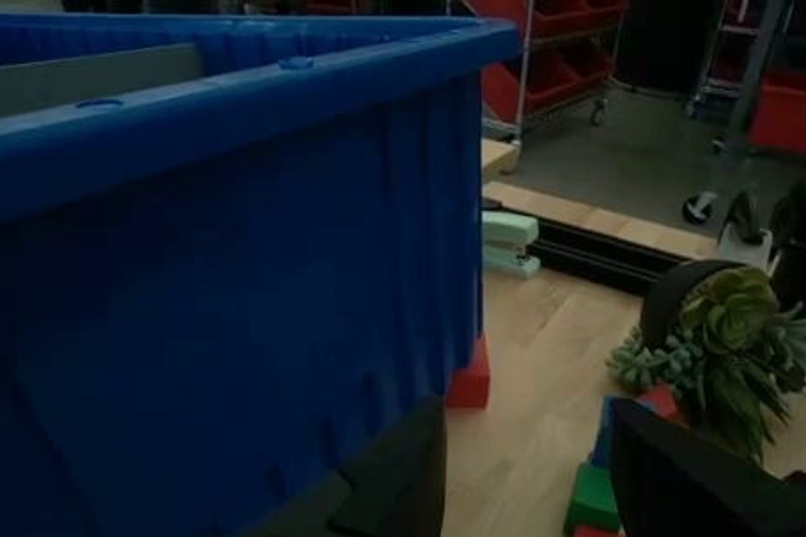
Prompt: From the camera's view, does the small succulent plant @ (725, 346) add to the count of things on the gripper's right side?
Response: Yes

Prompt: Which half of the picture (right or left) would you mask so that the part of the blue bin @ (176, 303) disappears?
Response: Left

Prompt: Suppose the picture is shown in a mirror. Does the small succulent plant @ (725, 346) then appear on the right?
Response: No

